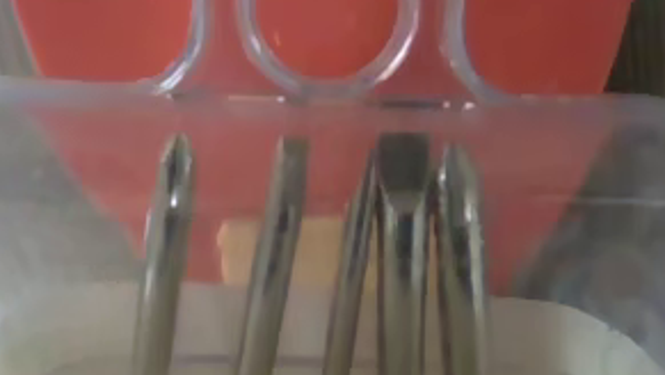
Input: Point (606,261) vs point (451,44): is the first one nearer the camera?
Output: Nope.
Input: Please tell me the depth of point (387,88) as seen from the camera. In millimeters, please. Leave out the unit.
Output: 108
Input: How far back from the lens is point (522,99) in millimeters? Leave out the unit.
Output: 112
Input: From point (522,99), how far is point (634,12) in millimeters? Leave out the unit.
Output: 29
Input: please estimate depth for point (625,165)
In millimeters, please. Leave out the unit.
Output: 127
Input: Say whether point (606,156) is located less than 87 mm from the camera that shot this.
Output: Nope.
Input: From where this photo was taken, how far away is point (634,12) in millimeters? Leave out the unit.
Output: 125
